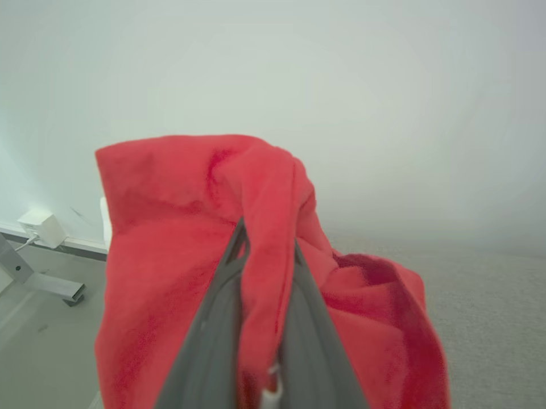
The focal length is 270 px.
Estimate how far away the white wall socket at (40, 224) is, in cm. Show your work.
True size: about 11.2 cm
Opposite edges: (30, 210), (56, 246)
Size in the image = sqrt((56 - 30)^2 + (246 - 210)^2) = 44 px
Depth = focal length * true size / size in the image = 270 * 11.2 / 44 = 68.7 cm
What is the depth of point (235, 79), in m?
0.380
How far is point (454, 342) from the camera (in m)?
0.224
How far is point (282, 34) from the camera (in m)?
0.335
